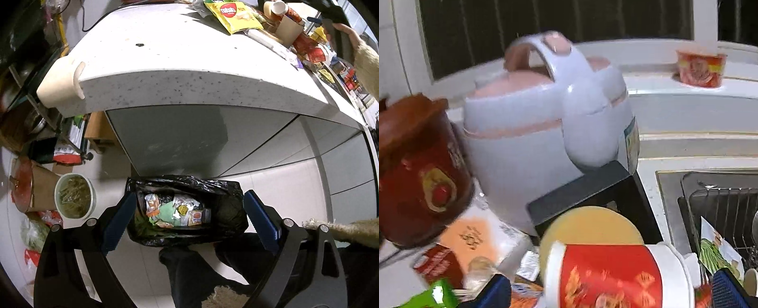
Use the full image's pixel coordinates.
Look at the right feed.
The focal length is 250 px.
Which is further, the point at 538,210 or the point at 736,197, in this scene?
the point at 736,197

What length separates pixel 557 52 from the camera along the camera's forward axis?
21.4cm

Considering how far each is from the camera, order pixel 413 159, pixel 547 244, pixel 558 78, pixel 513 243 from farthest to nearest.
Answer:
pixel 413 159, pixel 513 243, pixel 558 78, pixel 547 244

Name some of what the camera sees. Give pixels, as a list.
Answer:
- red-and-white paper cup (617, 283)

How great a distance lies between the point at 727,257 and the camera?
25.0 centimetres

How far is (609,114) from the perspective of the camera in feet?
0.74

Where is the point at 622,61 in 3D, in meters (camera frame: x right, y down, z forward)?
(0.100, -0.191, 0.475)

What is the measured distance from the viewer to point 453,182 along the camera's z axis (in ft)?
1.17

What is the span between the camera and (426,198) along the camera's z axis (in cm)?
31.5

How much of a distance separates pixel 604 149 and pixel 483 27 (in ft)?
2.07

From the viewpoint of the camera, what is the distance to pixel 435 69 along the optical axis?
0.54 meters

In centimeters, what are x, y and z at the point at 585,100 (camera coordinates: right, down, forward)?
(1.4, -4.6, 21.2)

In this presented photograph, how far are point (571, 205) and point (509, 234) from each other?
114 mm

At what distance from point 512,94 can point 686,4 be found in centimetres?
44.4

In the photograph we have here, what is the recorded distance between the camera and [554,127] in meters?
0.21

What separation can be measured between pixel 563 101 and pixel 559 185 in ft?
0.25

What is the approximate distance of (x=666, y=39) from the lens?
0.44m

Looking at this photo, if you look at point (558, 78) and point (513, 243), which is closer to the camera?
point (558, 78)
